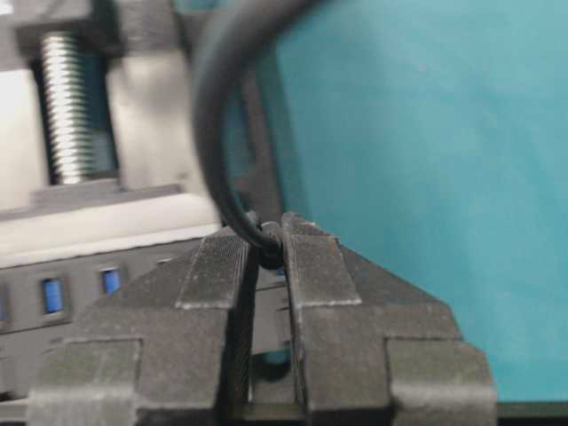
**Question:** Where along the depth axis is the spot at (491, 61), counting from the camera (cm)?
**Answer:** 29.7 cm

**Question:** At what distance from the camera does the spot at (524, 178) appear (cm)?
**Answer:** 28.8 cm

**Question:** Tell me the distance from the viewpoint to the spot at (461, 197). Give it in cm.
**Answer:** 28.3 cm

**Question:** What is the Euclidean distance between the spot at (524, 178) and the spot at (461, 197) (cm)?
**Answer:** 3.5 cm

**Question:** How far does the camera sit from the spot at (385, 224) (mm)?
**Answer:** 277 mm

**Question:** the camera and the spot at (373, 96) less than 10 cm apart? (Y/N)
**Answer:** N

